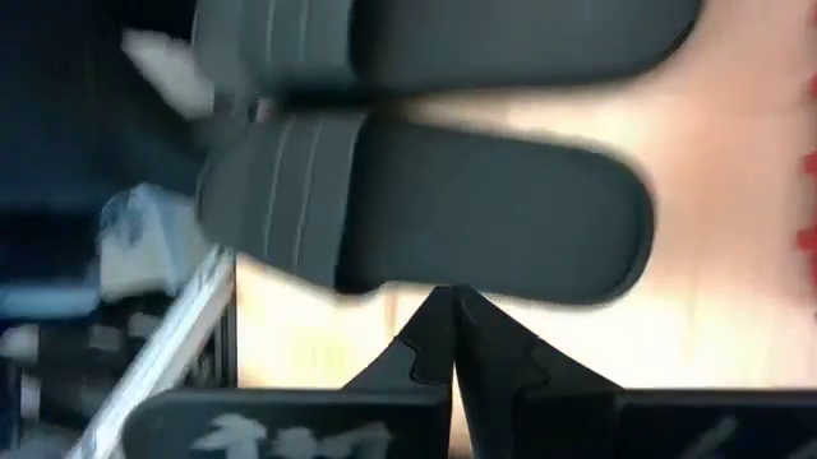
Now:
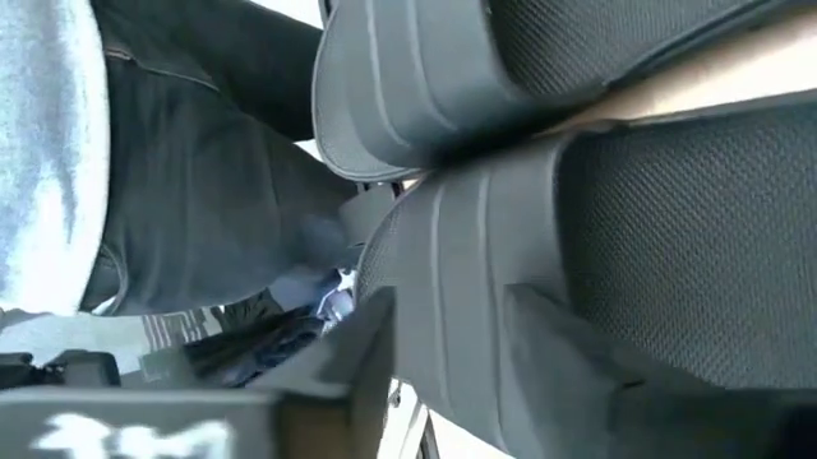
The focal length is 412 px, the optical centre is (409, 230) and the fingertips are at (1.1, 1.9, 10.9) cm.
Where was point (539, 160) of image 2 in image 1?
[351, 127]
